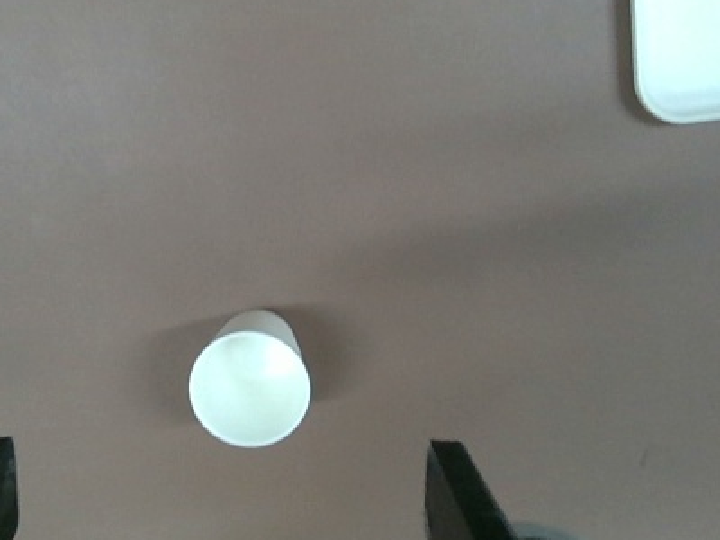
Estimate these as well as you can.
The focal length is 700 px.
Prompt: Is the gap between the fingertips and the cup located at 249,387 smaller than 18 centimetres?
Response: no

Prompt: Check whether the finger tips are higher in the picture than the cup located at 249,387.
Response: no

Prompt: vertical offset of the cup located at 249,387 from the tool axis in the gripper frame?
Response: down by 7.3 centimetres

